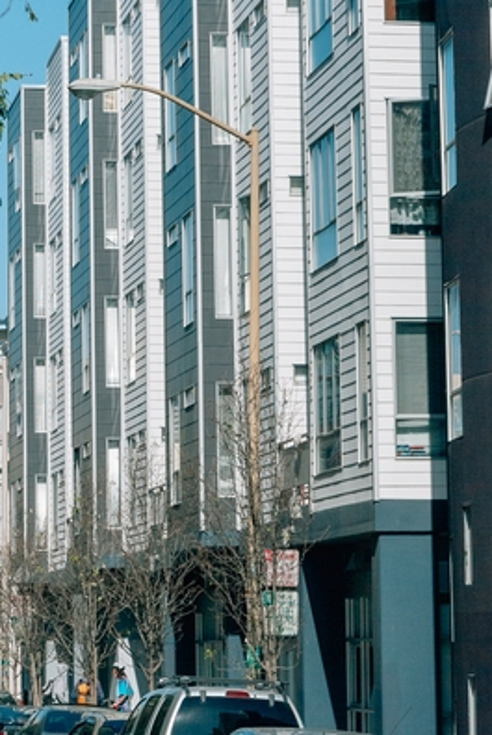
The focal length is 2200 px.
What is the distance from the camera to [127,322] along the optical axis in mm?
51241

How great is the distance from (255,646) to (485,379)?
4856mm

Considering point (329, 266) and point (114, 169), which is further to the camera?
point (114, 169)

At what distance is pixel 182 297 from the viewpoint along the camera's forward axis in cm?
4450

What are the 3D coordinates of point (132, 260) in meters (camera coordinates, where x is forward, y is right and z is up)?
(51.10, -2.63, 2.48)

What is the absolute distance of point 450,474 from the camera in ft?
99.9

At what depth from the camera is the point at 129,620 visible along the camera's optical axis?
54.0 m

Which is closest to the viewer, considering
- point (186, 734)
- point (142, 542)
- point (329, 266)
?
point (186, 734)

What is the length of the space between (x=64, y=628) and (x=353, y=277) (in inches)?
993

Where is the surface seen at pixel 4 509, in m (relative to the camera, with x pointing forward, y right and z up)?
(66.27, -7.24, -4.26)

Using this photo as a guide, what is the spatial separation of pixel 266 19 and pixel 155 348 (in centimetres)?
1174

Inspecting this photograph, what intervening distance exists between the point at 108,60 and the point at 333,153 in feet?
71.3

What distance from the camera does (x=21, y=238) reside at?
6839 centimetres

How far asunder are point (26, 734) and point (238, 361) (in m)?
10.2

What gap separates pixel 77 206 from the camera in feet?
192

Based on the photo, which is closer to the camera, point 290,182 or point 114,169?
point 290,182

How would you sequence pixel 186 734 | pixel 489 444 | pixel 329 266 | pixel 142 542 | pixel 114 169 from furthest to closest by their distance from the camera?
pixel 114 169, pixel 142 542, pixel 329 266, pixel 489 444, pixel 186 734

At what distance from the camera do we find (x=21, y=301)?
68622mm

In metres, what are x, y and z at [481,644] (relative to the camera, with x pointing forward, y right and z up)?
(28.58, 3.02, -3.55)

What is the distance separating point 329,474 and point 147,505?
38.3 ft

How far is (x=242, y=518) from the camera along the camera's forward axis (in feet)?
107

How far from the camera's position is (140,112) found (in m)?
50.3
